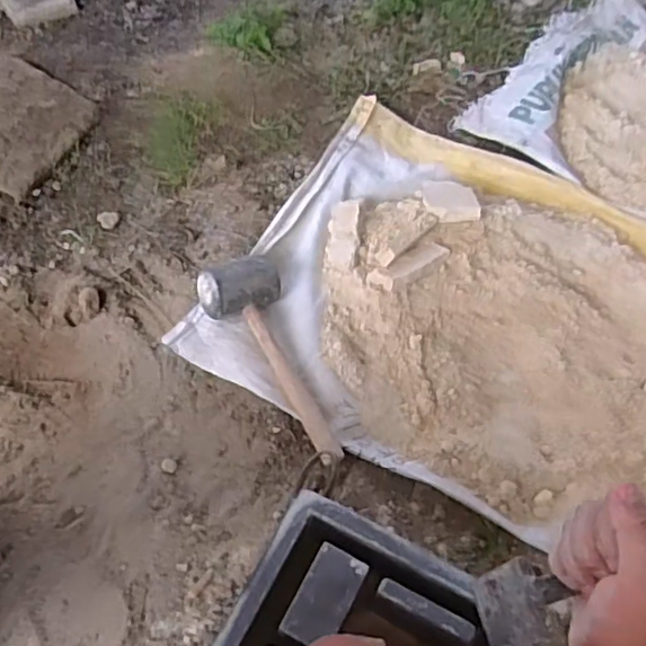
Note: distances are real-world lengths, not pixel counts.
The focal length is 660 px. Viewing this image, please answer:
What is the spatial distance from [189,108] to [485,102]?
466 mm

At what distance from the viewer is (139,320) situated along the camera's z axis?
0.86 m

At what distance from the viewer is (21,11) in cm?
107.7

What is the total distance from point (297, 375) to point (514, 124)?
1.844 feet

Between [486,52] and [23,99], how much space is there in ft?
2.47

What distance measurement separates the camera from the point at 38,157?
93.5cm

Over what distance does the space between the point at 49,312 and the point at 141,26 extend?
55.7 centimetres

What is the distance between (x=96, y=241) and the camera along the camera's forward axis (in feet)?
3.00

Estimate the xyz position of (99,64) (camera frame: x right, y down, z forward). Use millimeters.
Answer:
(-355, -397, 1052)

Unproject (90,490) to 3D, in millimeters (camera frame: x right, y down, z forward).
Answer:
(-278, 201, 738)

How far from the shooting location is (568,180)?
1032 mm

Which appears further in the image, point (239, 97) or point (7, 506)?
point (239, 97)

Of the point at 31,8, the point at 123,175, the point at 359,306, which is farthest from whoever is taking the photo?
the point at 31,8

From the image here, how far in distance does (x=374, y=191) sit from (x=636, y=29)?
0.62 meters

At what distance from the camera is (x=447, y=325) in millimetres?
892

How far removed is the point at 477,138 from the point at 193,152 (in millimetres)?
446

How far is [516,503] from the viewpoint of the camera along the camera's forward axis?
773 millimetres

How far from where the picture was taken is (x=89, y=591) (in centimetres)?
67.6

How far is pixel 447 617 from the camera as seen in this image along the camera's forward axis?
1.925ft

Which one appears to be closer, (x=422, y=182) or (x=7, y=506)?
(x=7, y=506)

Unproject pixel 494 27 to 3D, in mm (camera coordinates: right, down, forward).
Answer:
(282, -493, 1239)

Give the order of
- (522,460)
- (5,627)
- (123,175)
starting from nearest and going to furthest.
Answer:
(5,627) → (522,460) → (123,175)

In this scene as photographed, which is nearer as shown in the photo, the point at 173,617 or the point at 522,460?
the point at 173,617
